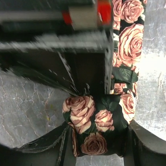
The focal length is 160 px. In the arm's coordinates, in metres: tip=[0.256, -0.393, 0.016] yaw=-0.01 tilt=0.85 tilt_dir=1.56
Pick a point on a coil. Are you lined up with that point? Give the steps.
Coil: at (96, 129)
Where the gripper would land if lowered vertically: (100, 115)
Error right in the image ≈ -0.002 m
Error up in the image ≈ -0.003 m
Image right, in the arm's axes = (cos(yaw), sin(yaw)) = (cos(-0.01), sin(-0.01)) = (1.000, -0.010)
Image up, in the arm's axes = (-sin(yaw), cos(yaw)) = (0.010, 1.000)
Move = error right × image right + error up × image up = -0.002 × (1.000, -0.010) + (-0.003) × (0.010, 1.000) = (-0.002, -0.003) m
Target = tip + move = (0.256, -0.393) + (-0.002, -0.003) = (0.254, -0.396) m
Length of the move = √((-0.002)² + (-0.003)²) = 0.004 m
Lined up (within 0.02 m)? 0.004 < 0.02, so yes
